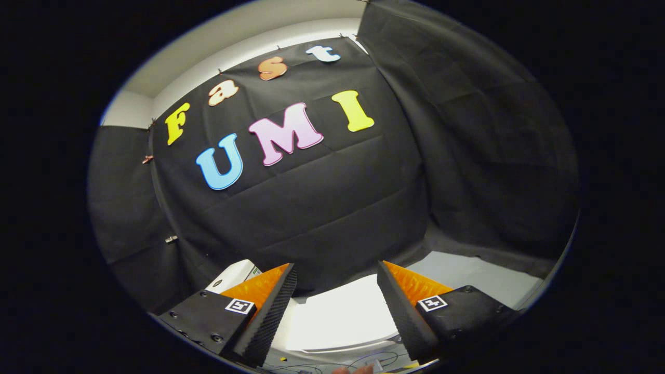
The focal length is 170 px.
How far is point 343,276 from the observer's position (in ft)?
3.241

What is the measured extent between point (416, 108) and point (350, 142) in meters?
0.506

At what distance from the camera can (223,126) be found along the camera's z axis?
80.3cm

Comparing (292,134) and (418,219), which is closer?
(292,134)

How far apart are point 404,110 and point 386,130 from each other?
9.02 inches

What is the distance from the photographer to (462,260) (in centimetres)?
71.2

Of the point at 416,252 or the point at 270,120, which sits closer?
the point at 270,120

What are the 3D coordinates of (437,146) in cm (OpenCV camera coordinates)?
(60.2, -32.7, 85.2)

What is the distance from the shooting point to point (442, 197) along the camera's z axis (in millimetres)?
971

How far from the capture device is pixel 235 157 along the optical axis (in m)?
0.820

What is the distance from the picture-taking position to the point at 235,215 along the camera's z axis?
0.829 m

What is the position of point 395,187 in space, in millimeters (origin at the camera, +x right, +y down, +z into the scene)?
(347, -43, 971)

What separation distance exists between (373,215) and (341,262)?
38.4 centimetres

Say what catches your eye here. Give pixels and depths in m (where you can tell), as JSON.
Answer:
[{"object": "white tank", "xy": [234, 275], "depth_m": 0.409}, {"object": "pale grey floor", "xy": [467, 275], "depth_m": 0.579}, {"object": "white toilet lid", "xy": [340, 317]}]

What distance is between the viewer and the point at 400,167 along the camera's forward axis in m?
0.971

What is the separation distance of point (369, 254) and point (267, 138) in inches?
38.97

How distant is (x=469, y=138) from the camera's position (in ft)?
1.966
